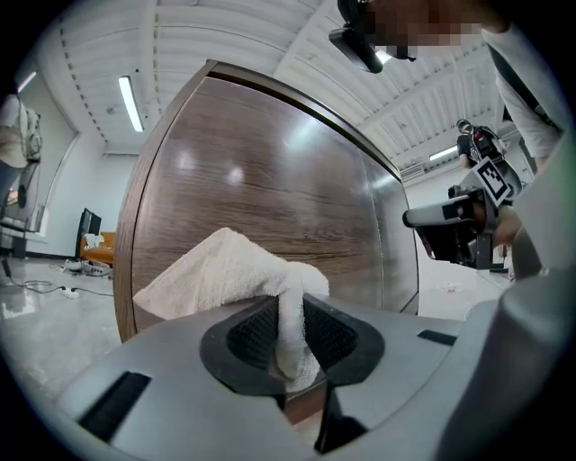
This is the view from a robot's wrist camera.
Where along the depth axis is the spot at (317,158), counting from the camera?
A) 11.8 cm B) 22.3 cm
B
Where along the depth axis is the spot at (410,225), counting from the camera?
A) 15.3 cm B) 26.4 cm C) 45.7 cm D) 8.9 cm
A
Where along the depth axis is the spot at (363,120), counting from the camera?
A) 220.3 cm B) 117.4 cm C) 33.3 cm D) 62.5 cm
A
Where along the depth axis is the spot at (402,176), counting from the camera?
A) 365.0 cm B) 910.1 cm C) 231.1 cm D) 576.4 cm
A
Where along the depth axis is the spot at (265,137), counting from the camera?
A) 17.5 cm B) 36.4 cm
A
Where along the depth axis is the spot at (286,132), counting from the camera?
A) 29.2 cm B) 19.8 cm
B
